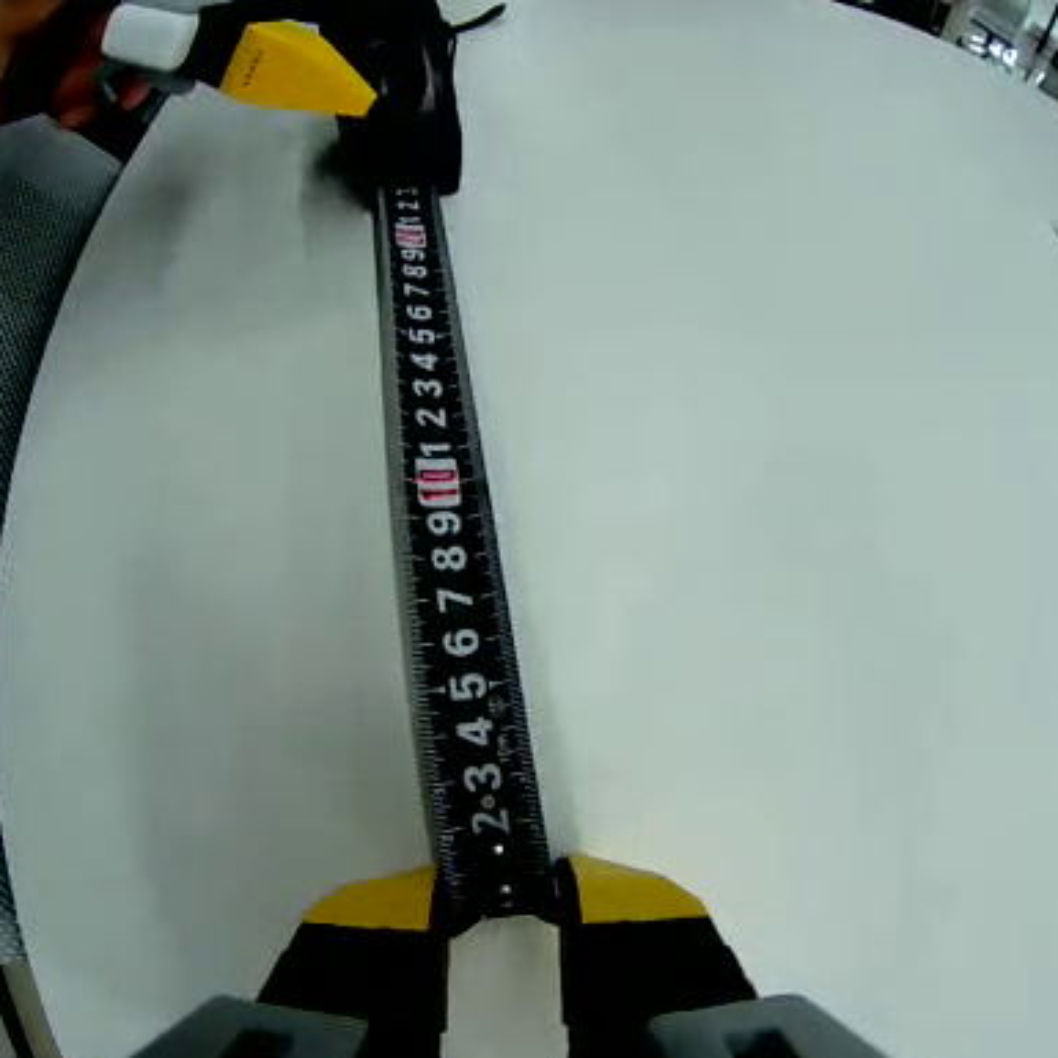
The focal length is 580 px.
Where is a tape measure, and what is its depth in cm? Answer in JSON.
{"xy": [474, 729], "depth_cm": 11.9}
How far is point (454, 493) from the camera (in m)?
0.135
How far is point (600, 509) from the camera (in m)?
0.146
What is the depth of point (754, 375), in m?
0.155
